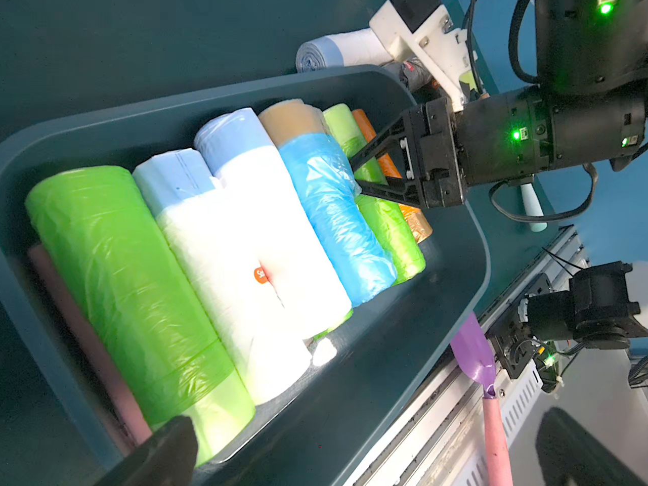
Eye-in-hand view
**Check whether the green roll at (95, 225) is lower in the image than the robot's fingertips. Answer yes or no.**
No.

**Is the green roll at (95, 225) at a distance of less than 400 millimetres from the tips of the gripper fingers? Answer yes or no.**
Yes.

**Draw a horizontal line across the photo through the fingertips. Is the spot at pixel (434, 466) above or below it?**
Below.

